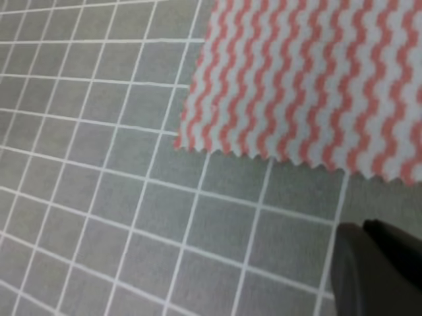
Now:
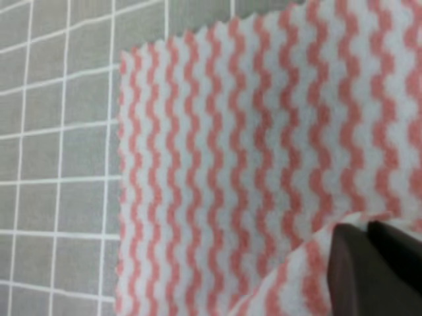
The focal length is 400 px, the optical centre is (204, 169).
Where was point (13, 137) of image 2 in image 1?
out of view
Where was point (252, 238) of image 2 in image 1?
[323, 33]
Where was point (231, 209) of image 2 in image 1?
[311, 14]
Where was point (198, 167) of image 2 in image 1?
out of view
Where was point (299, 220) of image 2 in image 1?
[367, 18]
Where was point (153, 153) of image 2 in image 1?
out of view
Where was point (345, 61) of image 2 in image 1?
out of view
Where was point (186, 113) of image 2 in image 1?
out of view
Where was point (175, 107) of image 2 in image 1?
out of view
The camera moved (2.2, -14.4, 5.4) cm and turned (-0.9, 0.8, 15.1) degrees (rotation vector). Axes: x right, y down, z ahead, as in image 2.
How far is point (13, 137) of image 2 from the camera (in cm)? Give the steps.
Same point in image 1: out of view, so can't triangulate
Depth by eye ≈ 32.7 cm
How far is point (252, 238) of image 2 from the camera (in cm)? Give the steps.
Same point in image 1: (323, 33)
Lens distortion: small
With the camera's turn undone = (323, 33) rotated by (0.9, -0.8, -15.1) degrees = (277, 1)
Disparity in y = 1 - 238 = -237 px
Pixels from centre = 1 - 169 = -168 px
Depth = (focal length · move down - pixels from centre · move ahead) / disparity = (400 · (-14.4) - (-168) · 5.4) / (-237) = (-5760 - (-907.2)) / (-237) = -4852.8 / (-237) = 20.5 cm
